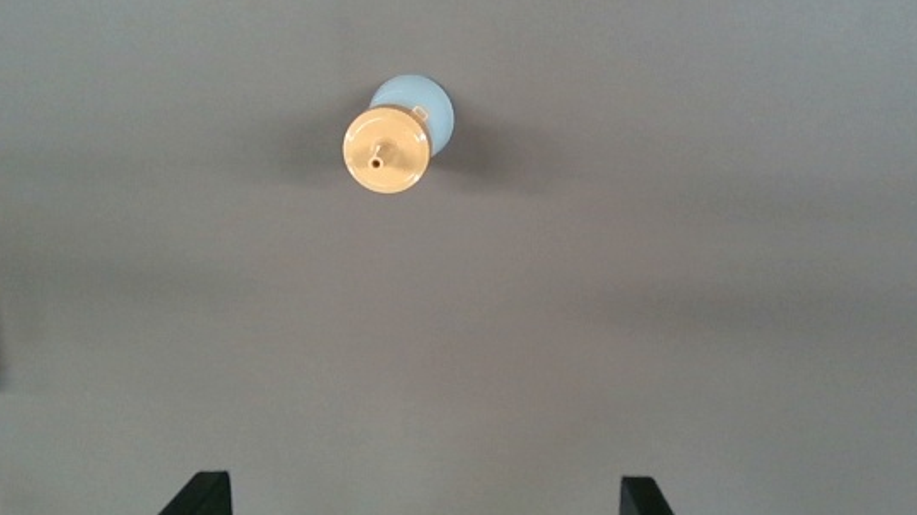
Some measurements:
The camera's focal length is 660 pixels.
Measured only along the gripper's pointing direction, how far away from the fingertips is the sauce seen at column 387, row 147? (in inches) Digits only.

9.8

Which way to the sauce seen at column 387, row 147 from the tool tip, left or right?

left

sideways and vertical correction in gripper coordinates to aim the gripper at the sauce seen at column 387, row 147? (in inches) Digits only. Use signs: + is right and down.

[-1.6, -3.7]

